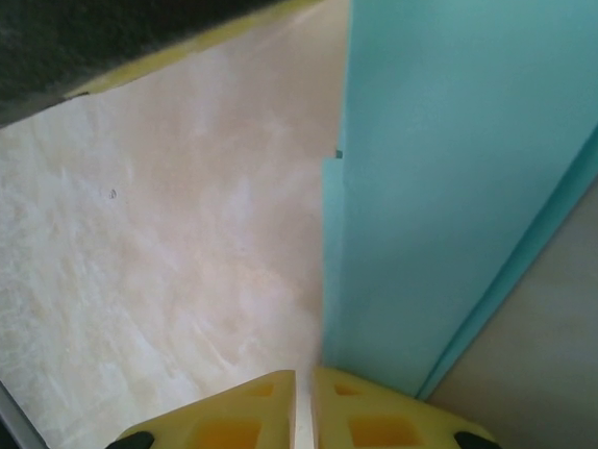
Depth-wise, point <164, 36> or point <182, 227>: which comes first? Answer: point <164, 36>
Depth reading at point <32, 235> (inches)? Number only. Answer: 8.7
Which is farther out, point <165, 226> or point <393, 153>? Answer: point <165, 226>
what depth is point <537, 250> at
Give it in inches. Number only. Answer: 2.4
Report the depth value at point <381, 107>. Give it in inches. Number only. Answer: 3.0
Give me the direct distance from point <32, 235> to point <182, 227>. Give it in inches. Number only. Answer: 5.7
